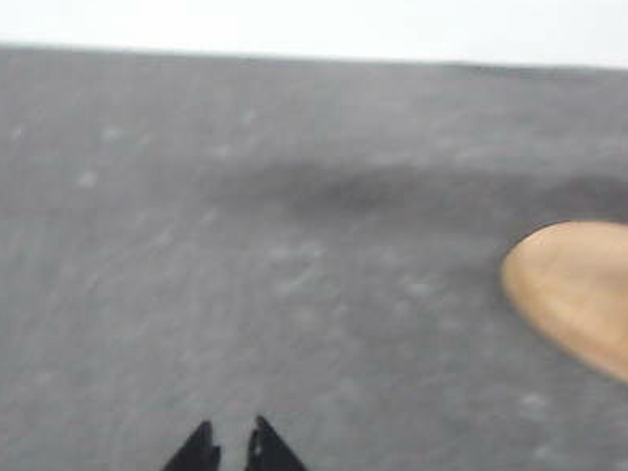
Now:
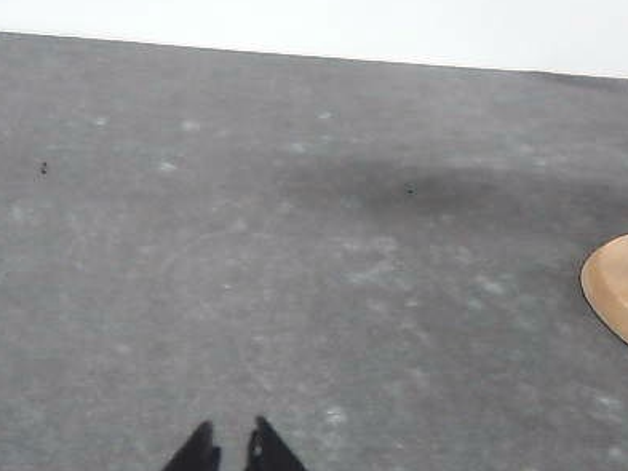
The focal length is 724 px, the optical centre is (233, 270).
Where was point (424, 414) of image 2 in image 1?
[354, 425]
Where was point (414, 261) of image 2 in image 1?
[342, 265]
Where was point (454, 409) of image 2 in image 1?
[384, 418]
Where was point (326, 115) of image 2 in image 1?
[251, 117]
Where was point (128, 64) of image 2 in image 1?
[45, 70]
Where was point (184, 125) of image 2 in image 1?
[105, 133]
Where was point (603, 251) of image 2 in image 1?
[524, 245]
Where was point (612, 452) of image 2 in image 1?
[538, 453]
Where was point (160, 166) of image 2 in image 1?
[81, 179]
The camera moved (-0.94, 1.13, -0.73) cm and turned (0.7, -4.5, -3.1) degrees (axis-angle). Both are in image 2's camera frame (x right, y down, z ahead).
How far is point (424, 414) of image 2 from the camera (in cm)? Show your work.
In image 1: (354, 425)
Lens distortion: small
With the camera's turn undone = (354, 425) rotated by (-0.7, 4.5, 3.1) degrees = (405, 445)
Disparity in y = 445 − 414 = 31 px
Pixels from centre = 445 − 270 = 175 px
Depth = (focal length × move down − pixels from centre × move ahead) ÷ disparity = (724 × 1.13 − 175 × (-0.73)) ÷ 31 = (818.12 − (-127.75)) ÷ 31 = 945.87 ÷ 31 = 30.5 cm
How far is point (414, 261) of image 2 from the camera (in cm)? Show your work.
In image 1: (342, 265)
Lens distortion: small
With the camera's turn undone = (342, 265) rotated by (-0.7, 4.5, 3.1) degrees = (401, 281)
Disparity in y = 281 − 261 = 20 px
Pixels from centre = 281 − 270 = 11 px
Depth = (focal length × move down − pixels from centre × move ahead) ÷ disparity = (724 × 1.13 − 11 × (-0.73)) ÷ 20 = (818.12 − (-8.03)) ÷ 20 = 826.15 ÷ 20 = 41.3 cm
